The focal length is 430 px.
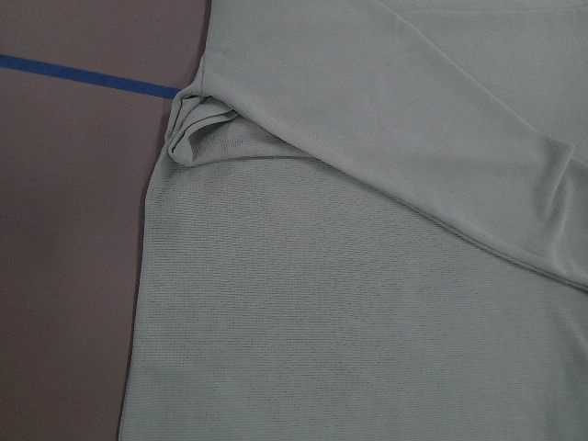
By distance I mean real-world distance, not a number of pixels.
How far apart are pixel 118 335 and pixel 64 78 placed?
197 millimetres

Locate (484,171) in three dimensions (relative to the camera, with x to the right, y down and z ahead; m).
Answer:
(0.182, -0.050, 0.409)

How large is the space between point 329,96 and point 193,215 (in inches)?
6.25

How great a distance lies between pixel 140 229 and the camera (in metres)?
0.32

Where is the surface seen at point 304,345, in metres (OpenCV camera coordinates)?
(0.008, 0.098, 0.340)

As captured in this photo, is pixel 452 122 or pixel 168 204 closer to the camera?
pixel 168 204

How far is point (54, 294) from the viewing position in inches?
11.79

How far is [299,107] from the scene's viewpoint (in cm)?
36.6

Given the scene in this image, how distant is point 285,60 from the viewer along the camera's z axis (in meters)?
0.37

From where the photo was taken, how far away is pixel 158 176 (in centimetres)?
32.8

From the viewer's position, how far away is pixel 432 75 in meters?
0.41

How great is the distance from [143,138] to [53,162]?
66 millimetres

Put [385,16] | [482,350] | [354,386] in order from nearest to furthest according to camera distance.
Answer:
[354,386]
[482,350]
[385,16]

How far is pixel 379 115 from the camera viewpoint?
1.271 feet

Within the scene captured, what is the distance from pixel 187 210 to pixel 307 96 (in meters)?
0.14

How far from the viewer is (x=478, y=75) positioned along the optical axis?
0.42m

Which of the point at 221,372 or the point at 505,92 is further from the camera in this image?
the point at 505,92

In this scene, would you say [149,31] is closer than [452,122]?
Yes

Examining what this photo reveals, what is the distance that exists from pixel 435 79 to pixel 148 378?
36.2cm

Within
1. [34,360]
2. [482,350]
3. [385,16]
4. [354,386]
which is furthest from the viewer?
[385,16]

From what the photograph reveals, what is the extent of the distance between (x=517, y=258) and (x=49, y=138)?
412 millimetres

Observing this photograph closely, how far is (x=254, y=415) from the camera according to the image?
1.057 ft

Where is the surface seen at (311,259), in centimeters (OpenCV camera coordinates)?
(1.4, 3.0, 35.3)
